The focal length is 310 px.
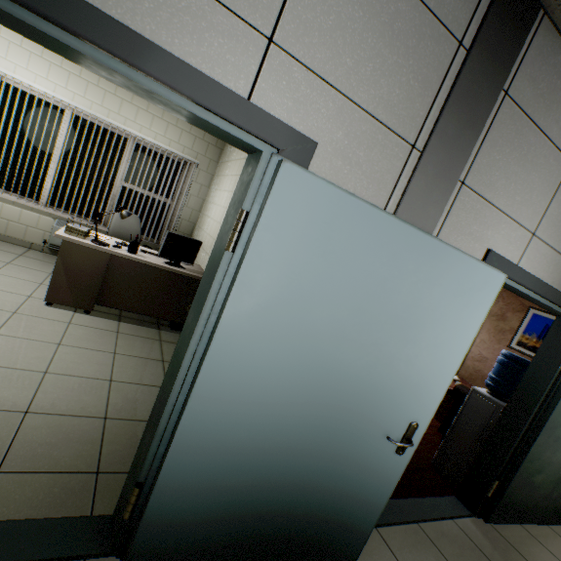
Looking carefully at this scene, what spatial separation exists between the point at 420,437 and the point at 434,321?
2.49 ft

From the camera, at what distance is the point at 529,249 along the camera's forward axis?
214 cm

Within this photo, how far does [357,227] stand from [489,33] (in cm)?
113

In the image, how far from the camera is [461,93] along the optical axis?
153 centimetres

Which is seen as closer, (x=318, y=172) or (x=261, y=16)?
(x=261, y=16)

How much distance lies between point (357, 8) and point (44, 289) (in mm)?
4458

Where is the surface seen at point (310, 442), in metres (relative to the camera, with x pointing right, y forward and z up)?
(0.16, 1.62, -0.84)

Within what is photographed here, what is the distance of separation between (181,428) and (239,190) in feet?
3.54

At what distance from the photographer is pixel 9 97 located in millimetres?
4393

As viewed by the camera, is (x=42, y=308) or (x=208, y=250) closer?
(x=42, y=308)

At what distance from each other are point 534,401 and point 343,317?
104 inches

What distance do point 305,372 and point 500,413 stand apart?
8.85 feet

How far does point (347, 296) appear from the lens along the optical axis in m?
1.46

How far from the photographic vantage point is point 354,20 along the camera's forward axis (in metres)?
1.25

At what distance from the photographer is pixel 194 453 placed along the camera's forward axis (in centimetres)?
142

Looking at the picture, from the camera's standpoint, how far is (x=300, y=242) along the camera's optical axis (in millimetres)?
1309

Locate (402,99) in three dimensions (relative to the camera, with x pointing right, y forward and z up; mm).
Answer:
(550, 1433, 820)

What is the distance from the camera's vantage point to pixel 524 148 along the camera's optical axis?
184 centimetres

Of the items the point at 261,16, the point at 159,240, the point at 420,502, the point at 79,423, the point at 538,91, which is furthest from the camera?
the point at 159,240

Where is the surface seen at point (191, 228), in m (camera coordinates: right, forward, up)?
(-1.74, 6.07, 1.00)

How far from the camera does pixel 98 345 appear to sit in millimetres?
3223

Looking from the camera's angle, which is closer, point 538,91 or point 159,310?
point 538,91

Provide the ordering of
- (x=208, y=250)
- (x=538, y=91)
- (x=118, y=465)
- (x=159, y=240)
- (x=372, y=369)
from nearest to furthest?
1. (x=372, y=369)
2. (x=538, y=91)
3. (x=118, y=465)
4. (x=208, y=250)
5. (x=159, y=240)
